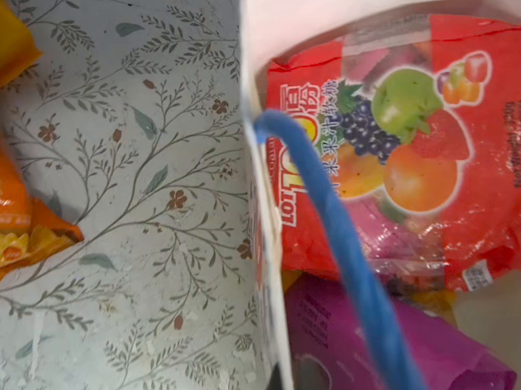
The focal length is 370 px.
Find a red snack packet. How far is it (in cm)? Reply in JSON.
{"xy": [442, 109], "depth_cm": 17.1}
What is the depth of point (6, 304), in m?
0.257
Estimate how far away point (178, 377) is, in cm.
29.7
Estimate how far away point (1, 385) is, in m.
0.249
